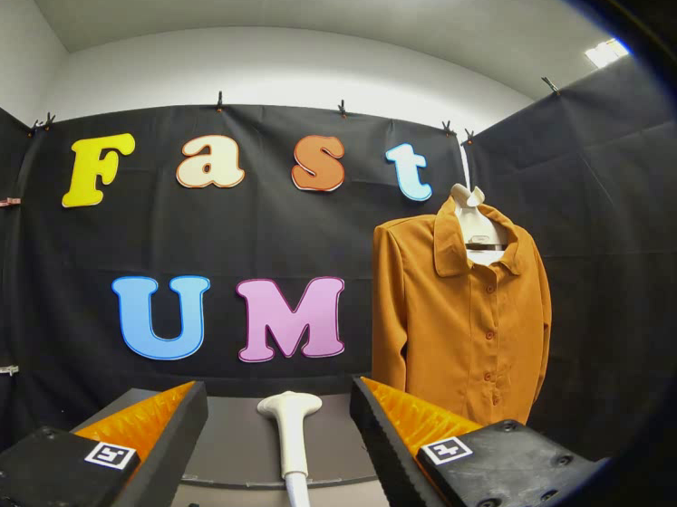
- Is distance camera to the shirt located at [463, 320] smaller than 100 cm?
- yes
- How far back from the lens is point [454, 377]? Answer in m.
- around 0.452 m
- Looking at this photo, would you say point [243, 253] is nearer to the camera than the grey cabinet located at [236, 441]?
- no
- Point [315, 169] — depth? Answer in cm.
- around 105.9 cm
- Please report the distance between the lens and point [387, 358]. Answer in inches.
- around 17.7 in
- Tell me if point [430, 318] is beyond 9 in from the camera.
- yes
